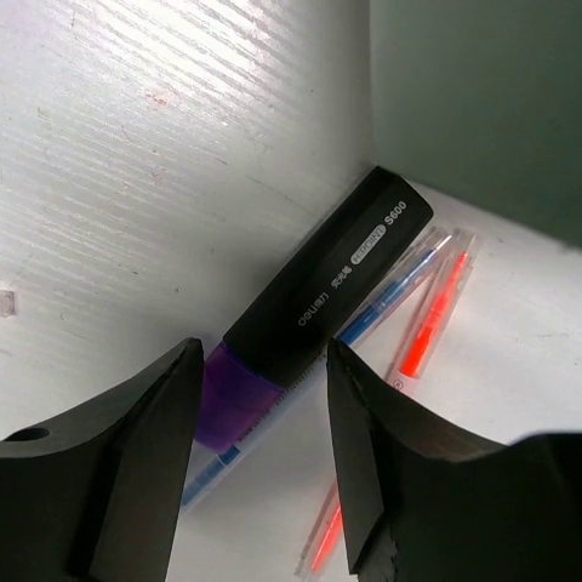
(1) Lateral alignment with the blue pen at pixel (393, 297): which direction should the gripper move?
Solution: right
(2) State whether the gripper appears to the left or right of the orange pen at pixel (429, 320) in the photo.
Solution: left
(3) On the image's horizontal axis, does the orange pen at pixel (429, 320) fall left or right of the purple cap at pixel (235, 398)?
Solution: right
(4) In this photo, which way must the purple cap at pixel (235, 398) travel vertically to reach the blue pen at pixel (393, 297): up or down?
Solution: up
